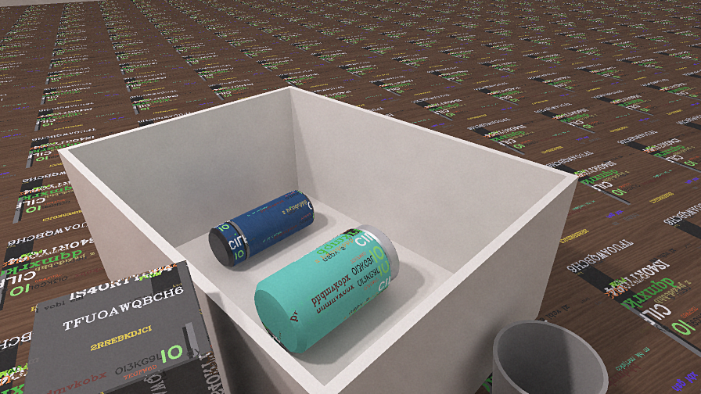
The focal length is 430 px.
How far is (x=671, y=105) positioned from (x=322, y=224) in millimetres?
938

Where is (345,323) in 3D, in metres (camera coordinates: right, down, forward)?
(-0.005, 0.133, 0.452)

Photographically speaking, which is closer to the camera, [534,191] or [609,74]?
[534,191]

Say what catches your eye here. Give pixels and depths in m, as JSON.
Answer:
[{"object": "can", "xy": [260, 227], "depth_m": 0.528}, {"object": "jar", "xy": [325, 287], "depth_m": 0.400}]

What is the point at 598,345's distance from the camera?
0.426m

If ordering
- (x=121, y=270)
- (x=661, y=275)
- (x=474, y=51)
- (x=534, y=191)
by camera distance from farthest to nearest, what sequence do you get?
1. (x=474, y=51)
2. (x=661, y=275)
3. (x=121, y=270)
4. (x=534, y=191)

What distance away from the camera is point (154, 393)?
0.598ft

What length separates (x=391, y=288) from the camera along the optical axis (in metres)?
0.495

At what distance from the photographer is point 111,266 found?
472 millimetres

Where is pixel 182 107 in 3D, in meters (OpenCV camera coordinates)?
(-0.412, -0.220, 1.056)

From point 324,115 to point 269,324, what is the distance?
0.937 ft

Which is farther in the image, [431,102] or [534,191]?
[431,102]

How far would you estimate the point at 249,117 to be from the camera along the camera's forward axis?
577mm

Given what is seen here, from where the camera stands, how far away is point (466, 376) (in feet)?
1.130

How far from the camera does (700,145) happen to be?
0.830 metres

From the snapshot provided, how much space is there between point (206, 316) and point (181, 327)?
77mm

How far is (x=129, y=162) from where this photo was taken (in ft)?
1.588

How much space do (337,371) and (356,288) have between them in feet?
0.258
